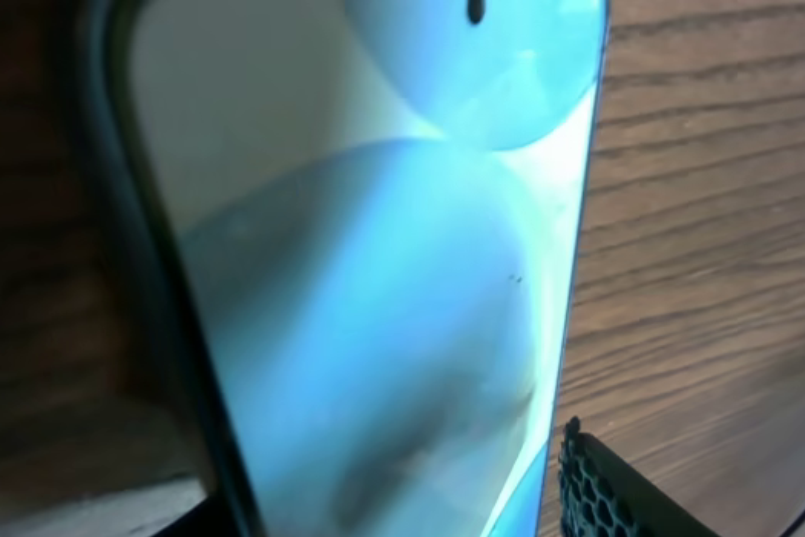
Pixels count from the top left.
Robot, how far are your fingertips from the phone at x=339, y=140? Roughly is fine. Measured at the fingertips, my distance to the phone is 63 mm.
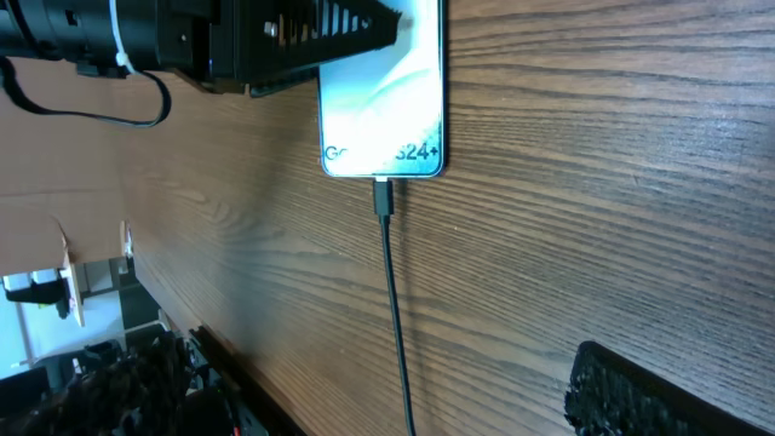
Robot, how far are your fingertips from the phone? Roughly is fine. Measured at the fingertips, my distance to the phone is 165 mm.
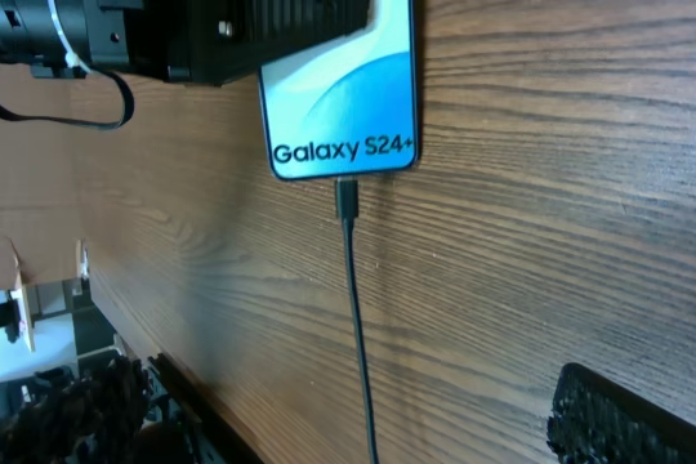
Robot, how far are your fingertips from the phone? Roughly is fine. Measured at the fingertips, my distance to the phone is 151 mm.
